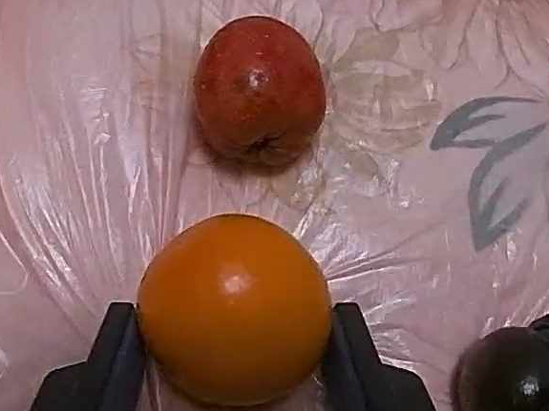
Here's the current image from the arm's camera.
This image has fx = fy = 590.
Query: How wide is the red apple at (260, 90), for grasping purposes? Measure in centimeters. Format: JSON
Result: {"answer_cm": 3.0}
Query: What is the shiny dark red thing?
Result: It is a round red fruit that looks like an apple.
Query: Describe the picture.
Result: A gripper is at a smooth orange ball-shaped object, with a red fruit and a dark round object nearby on a pink floral surface covered in clear plastic.
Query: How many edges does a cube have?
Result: Twelve edges.
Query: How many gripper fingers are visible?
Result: Two fingers.
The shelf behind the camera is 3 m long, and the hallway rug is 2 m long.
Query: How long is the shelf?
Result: The shelf is 3 m long.
